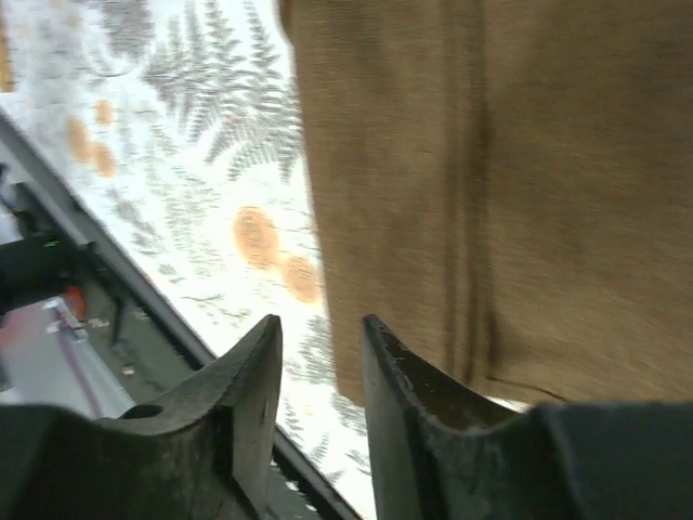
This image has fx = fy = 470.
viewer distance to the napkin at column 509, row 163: 18 centimetres.
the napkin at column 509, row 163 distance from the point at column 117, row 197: 31 centimetres.
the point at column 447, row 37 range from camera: 18 centimetres.
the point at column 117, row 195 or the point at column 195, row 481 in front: The point at column 195, row 481.
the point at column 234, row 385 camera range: 9 centimetres.
